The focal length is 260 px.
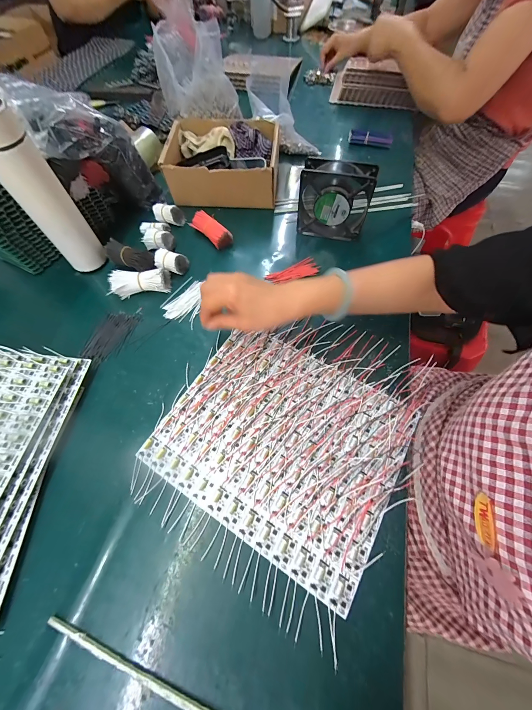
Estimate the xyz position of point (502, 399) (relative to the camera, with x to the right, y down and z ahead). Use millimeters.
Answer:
(200, 37, 222)

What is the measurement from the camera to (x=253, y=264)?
19.22 inches

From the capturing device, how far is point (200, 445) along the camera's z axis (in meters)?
0.34

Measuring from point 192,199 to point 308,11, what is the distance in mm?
1141

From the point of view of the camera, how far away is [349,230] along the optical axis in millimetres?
491

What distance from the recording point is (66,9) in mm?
860

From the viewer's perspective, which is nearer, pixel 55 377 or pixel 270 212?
pixel 55 377

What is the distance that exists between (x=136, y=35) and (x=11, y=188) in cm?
118.3

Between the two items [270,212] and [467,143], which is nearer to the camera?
[270,212]

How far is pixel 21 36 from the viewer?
1413mm

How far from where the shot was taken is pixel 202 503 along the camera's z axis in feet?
1.02

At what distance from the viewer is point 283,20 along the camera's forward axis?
984 mm

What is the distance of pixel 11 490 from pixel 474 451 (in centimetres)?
47.9

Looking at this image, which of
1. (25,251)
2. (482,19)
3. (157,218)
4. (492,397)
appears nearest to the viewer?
(492,397)

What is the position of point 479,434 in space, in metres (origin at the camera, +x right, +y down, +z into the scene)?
(0.191, 0.071, 0.235)

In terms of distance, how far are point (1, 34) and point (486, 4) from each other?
2200 millimetres

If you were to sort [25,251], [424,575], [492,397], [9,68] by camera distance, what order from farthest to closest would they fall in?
[9,68]
[25,251]
[424,575]
[492,397]

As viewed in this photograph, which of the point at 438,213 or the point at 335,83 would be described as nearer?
the point at 335,83

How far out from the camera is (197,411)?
0.36 m

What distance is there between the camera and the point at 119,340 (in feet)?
1.36

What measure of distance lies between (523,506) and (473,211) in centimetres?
108.8

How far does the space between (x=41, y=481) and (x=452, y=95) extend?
3.583ft

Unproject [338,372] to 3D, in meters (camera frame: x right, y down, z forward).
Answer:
(0.106, 0.025, 0.384)
